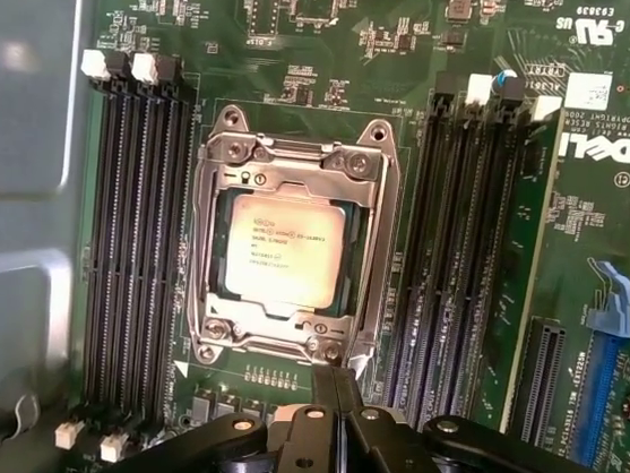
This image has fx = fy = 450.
In this image, the depth of the spot at (83, 224) is roughly 0.181 metres.
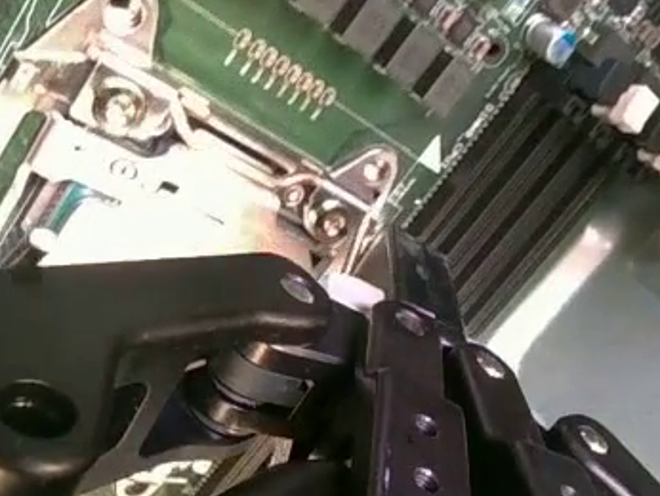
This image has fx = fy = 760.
In this image, the depth of the spot at (336, 432) is roughly 0.099 metres.
